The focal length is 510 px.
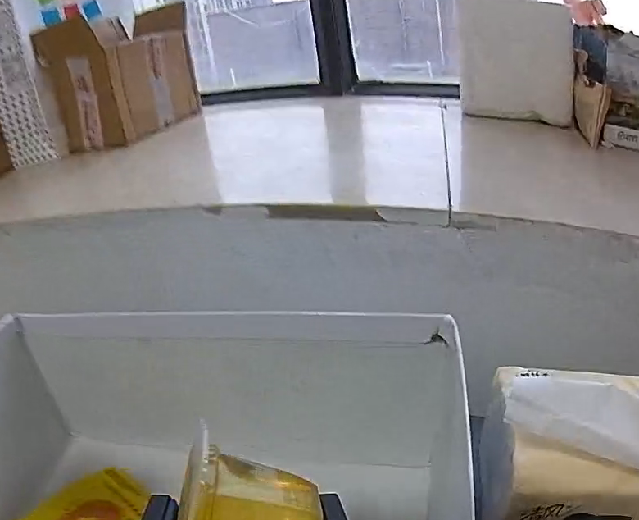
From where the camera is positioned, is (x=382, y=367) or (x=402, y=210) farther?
(x=402, y=210)

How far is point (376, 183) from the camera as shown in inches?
16.65

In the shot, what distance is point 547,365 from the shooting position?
38.5cm

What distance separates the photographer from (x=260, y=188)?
1.421 feet

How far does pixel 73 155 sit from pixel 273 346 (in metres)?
0.593

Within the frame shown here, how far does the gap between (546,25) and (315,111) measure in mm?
364

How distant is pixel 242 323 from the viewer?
27.4 centimetres

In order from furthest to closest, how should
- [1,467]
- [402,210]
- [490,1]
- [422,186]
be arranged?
[490,1], [422,186], [402,210], [1,467]

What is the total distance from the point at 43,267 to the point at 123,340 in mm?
250

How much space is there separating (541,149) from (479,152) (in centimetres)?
8.3

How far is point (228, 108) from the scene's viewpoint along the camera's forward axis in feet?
2.767

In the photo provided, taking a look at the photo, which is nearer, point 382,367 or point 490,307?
point 382,367

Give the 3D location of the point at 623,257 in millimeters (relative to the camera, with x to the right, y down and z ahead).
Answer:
(232, -16, 335)

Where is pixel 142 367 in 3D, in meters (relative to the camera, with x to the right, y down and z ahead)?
(-0.111, 0.066, 0.297)

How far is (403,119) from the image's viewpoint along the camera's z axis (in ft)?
2.164

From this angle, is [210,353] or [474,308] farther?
[474,308]

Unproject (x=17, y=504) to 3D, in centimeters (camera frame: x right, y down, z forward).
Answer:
(-21.0, 16.3, 27.5)

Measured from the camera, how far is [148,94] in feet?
2.346

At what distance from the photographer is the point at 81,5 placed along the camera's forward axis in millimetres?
734

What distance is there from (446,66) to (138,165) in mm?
572

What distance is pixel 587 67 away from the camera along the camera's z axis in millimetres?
564

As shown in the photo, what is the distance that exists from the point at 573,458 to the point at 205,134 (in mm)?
603

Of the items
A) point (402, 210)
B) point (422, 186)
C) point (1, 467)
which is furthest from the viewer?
point (422, 186)
